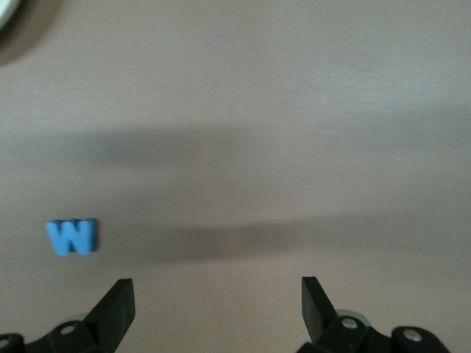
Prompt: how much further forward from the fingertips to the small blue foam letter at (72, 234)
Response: 82 millimetres.

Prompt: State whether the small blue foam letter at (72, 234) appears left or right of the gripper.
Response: Left.

